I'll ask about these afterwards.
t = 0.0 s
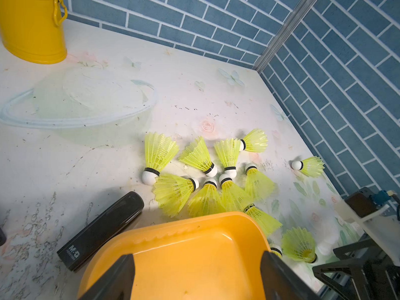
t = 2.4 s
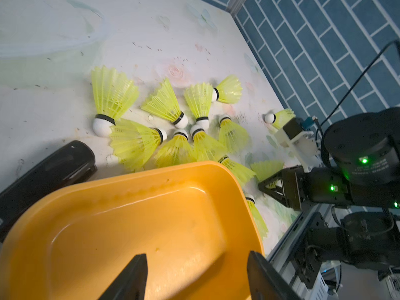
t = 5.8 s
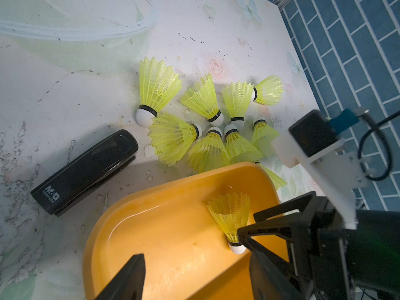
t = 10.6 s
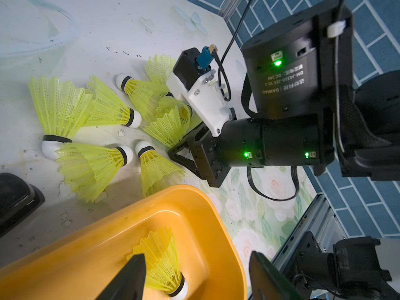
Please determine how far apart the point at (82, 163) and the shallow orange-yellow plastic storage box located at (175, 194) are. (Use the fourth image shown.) 10.9 centimeters
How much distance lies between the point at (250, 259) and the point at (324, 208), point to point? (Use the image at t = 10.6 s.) 59.3 centimeters
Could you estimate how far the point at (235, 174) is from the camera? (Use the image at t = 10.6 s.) 36.3 centimeters
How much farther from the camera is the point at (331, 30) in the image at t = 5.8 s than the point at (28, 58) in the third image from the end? 34.4 centimeters
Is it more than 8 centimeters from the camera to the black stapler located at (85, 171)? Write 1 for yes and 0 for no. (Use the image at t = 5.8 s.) 1
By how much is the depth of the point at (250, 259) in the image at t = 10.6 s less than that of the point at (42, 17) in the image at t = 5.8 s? 13.6 centimeters
